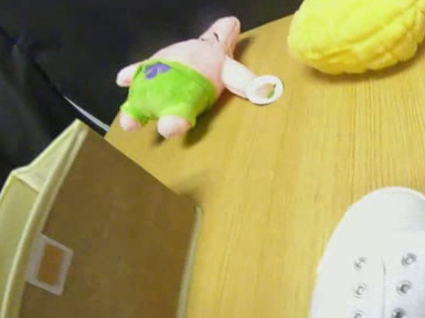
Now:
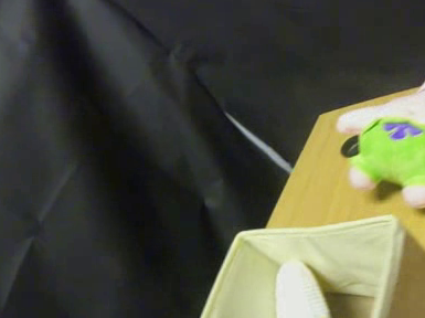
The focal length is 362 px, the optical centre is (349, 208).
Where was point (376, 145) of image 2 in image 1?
[137, 87]
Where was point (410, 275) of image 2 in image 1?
[91, 171]
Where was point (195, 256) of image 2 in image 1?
hidden
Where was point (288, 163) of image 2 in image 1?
hidden
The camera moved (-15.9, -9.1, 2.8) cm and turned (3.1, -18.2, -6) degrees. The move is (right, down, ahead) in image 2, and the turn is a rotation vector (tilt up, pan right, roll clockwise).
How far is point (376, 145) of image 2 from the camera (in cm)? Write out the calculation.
In image 1: (137, 87)
Lens distortion: too large to triangulate
Depth by eye ≈ 44.0 cm
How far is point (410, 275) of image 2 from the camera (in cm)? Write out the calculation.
In image 1: (91, 171)
Lens distortion: too large to triangulate
Depth by eye ≈ 25.3 cm
